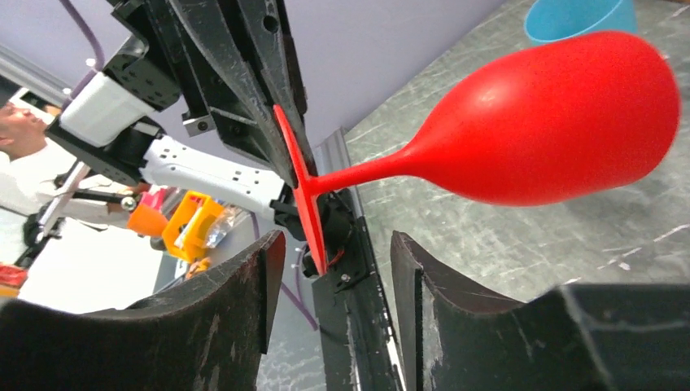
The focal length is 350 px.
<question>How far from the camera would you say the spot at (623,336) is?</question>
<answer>I'd estimate 32 mm.</answer>
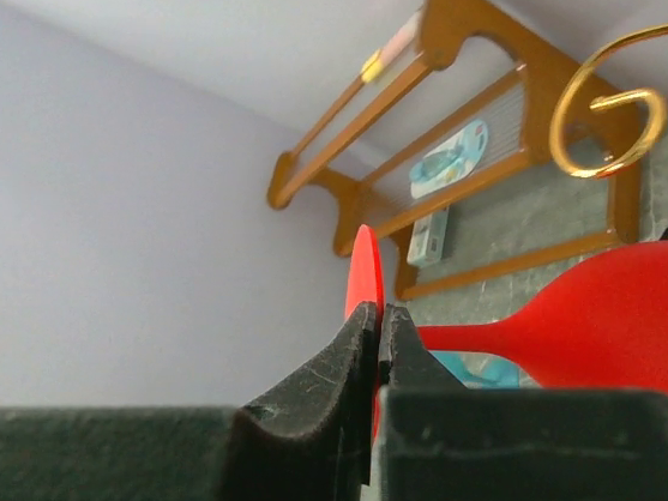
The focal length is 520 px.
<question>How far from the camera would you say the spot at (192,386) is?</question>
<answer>I'd estimate 892 mm.</answer>
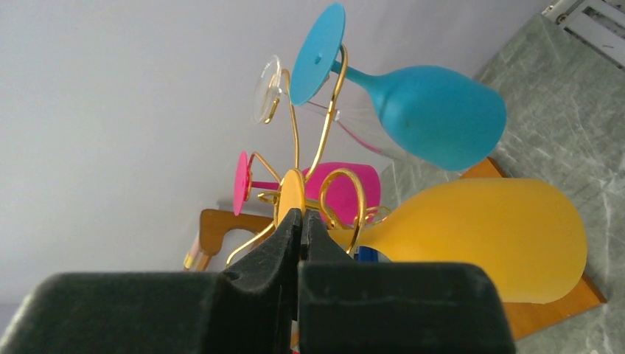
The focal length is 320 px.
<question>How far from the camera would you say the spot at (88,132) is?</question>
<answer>I'd estimate 487 mm.</answer>
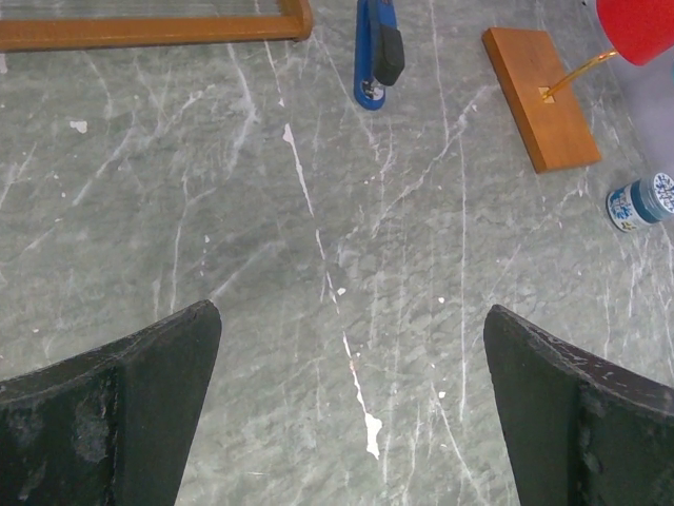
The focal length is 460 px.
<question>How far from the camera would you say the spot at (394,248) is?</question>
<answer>I'd estimate 466 mm.</answer>
